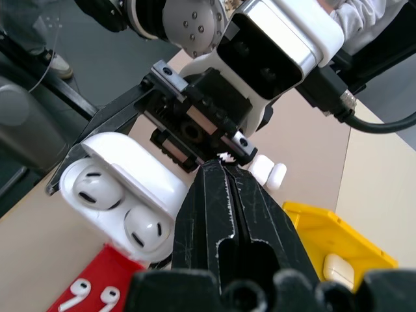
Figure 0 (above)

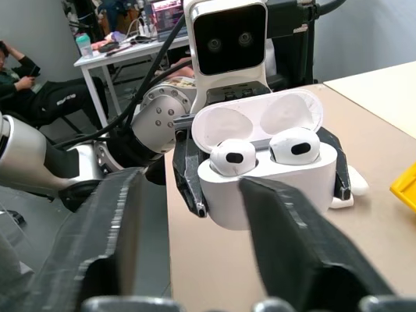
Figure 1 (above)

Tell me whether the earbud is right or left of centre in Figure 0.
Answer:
Left.
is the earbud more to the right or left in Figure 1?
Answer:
Right.
